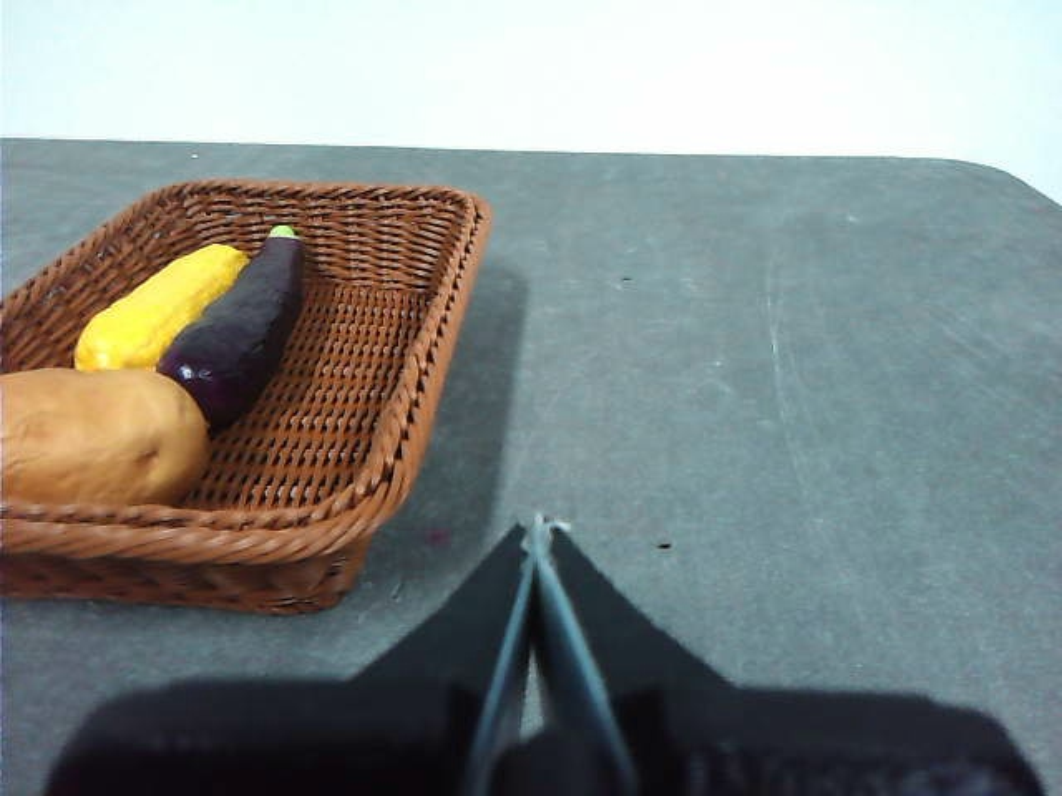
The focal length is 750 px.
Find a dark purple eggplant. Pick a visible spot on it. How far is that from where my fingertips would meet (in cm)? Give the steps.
Where the fingertips would meet: at (543, 539), depth: about 13.4 cm
Dark purple eggplant: at (226, 355), depth: about 30.9 cm
Ahead = object depth - fingertip depth = 30.9 - 13.4 = 17.5 cm
Right of the fingertips: about -13.1 cm
Down from the fingertips: about -4.2 cm
Straight-line distance = sqrt(ahead^2 + right^2 + down^2) = sqrt(17.5^2 + (-13.1)^2 + (-4.2)^2) = 22.3 cm
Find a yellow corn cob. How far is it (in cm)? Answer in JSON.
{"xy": [138, 327], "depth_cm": 31.9}
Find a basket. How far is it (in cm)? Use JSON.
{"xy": [311, 471], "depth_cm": 30.7}
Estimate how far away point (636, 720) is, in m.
0.063
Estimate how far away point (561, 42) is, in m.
0.665
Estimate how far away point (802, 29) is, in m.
0.654
